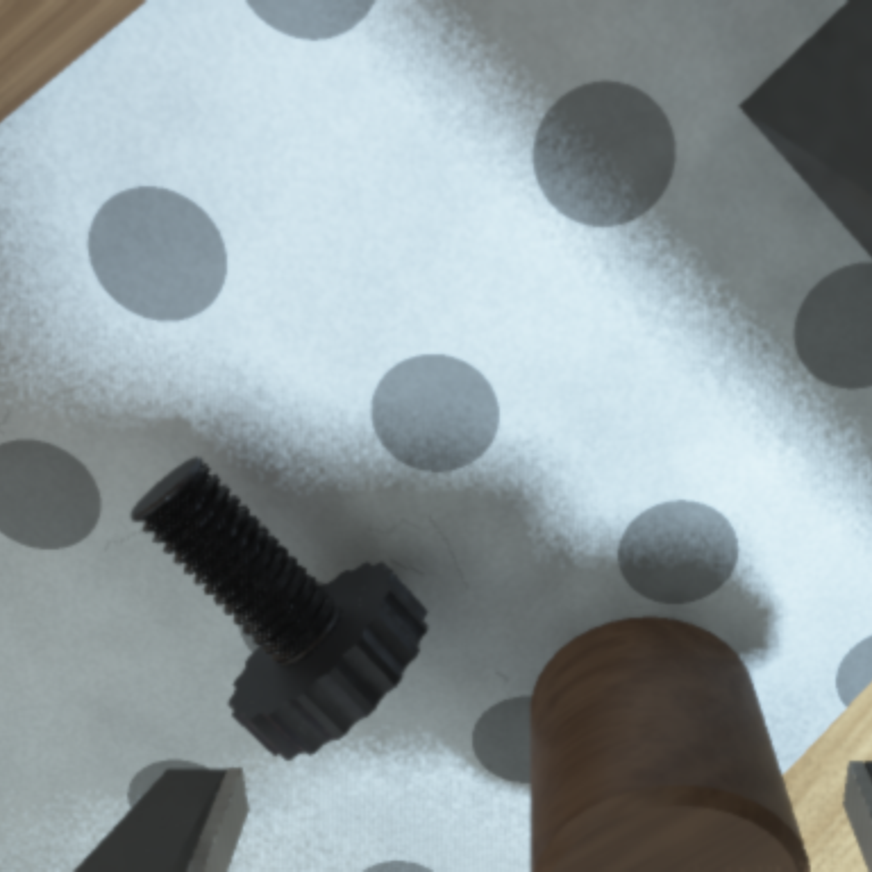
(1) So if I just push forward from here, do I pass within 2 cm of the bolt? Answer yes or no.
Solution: No
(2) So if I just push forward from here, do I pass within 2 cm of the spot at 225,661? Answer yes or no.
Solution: No
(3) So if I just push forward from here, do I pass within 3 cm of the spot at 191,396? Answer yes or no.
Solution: No
